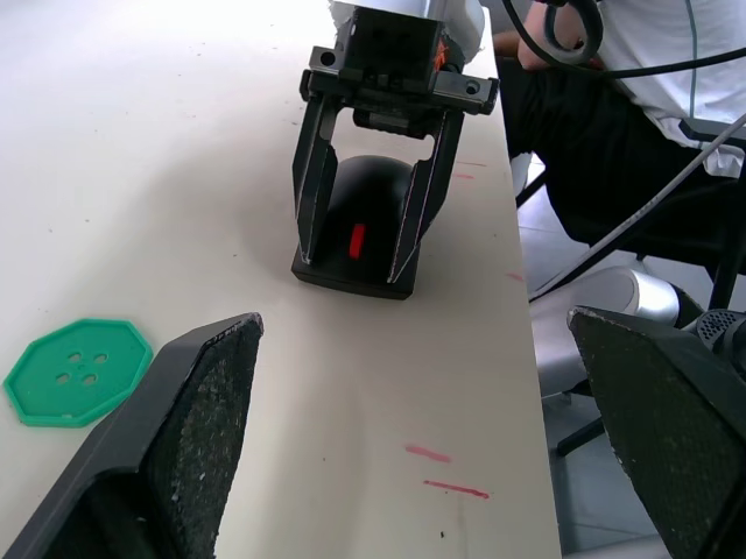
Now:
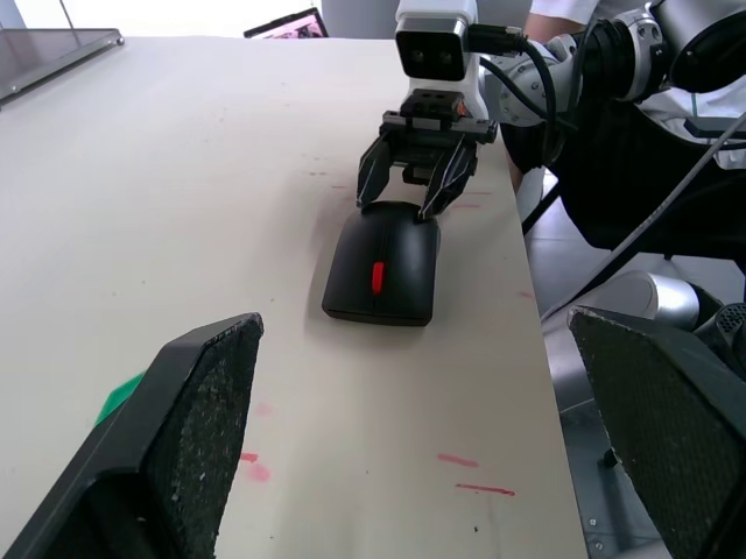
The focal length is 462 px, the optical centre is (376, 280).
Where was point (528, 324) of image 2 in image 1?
[516, 308]
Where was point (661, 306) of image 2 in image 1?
[642, 305]
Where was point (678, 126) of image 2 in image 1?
[673, 126]
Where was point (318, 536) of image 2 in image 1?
[263, 529]
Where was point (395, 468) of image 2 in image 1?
[358, 457]
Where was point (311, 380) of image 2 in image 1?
[272, 348]
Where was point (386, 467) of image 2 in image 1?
[348, 455]
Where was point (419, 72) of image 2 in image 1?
moved
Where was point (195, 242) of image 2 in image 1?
[155, 184]
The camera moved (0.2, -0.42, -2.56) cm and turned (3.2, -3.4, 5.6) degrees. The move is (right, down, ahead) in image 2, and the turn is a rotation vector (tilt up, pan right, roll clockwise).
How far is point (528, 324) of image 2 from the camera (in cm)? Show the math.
In image 1: (516, 308)
Lens distortion: small
Without the rotation = (516, 308) rotated by (-3.2, 3.4, -5.6) degrees = (551, 319)
Shift in x = 551 - 528 = 23 px
Pixels from centre = 551 - 376 = 175 px
Depth = (focal length · move right - pixels from centre · move ahead) / shift = (462 · 0.2 - 175 · (-2.56)) / 23 = (92.4 - (-448)) / 23 = 540.4 / 23 = 23.5 cm
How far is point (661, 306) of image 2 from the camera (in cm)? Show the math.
In image 1: (642, 305)
Lens distortion: small
Without the rotation = (642, 305) rotated by (-3.2, 3.4, -5.6) degrees = (683, 304)
Shift in x = 683 - 661 = 22 px
Pixels from centre = 683 - 376 = 307 px
Depth = (focal length · move right - pixels from centre · move ahead) / shift = (462 · 0.2 - 307 · (-2.56)) / 22 = (92.4 - (-785.92)) / 22 = 878.32 / 22 = 39.9 cm
